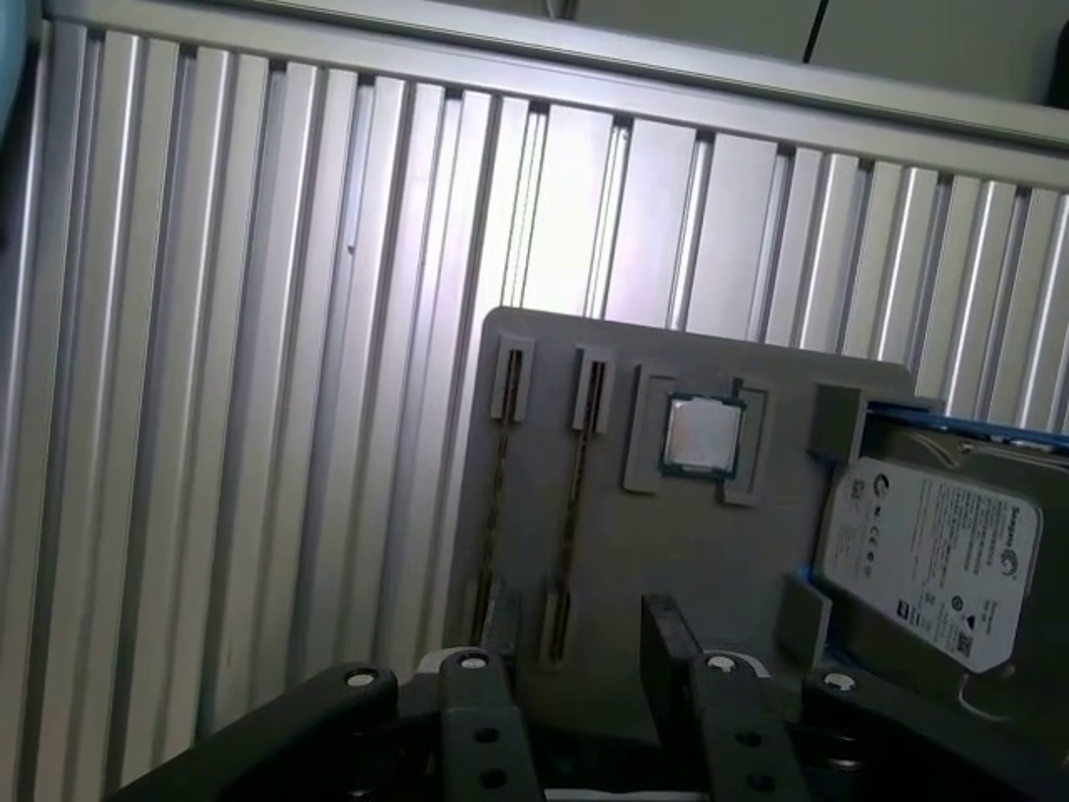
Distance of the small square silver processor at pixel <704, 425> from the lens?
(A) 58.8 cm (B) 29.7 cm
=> B
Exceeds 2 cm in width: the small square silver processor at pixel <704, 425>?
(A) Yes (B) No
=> A
